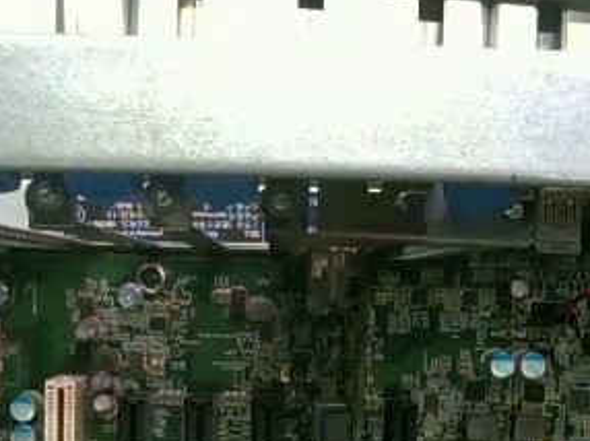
**Question:** What's the distance between the point at (155, 266) and the point at (324, 334), in centimetres? Just the number.
**Answer:** 5.6

**Question:** Depth to the point at (291, 345), please. Use centimetres. Just the number.
**Answer:** 24.8

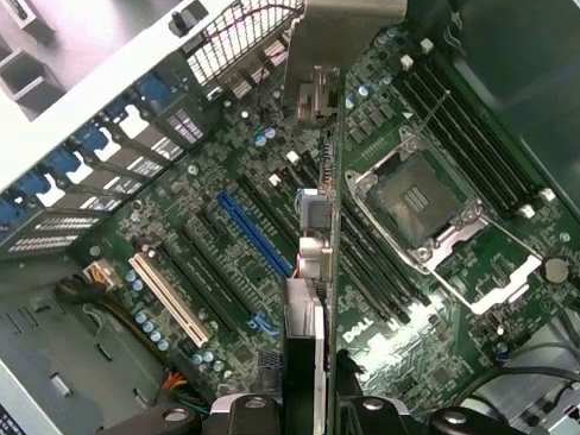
**Question:** What's the distance between the point at (142, 328) and the motherboard at pixel (439, 229), in centimetres? Just the number.
**Answer:** 24.5

**Question:** Depth to the point at (142, 328), please. Use centimetres. Just the number.
**Answer:** 36.1

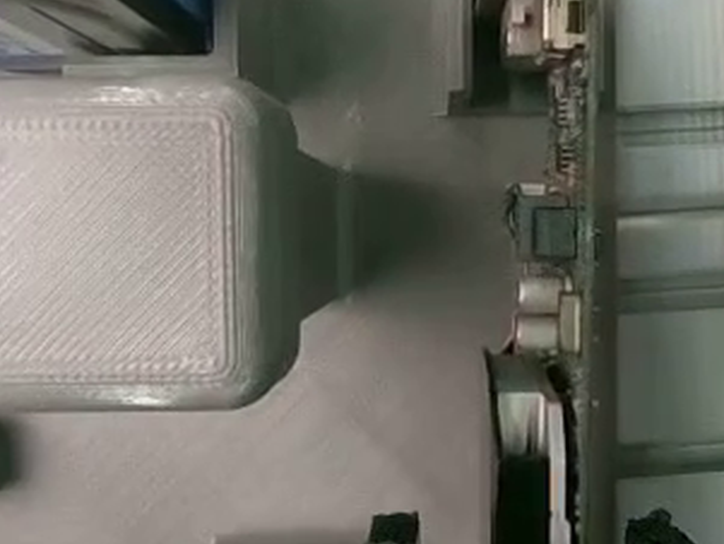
**Question:** What's the distance between the point at (460, 18) and the point at (378, 148), in centimetres? Just the number.
**Answer:** 4.9

**Question:** Depth to the point at (87, 99), please. Use centimetres. Just the number.
**Answer:** 8.3

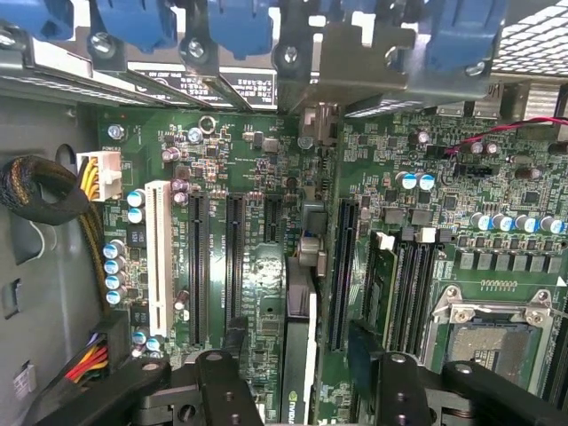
**Question:** What's the distance between the CPU socket at pixel (483, 333) and the memory stick at pixel (381, 285), in centimetres? Just the number.
**Answer:** 8.2

**Question:** Depth to the memory stick at pixel (381, 285), please. Use centimetres. Just the number.
**Answer:** 18.3

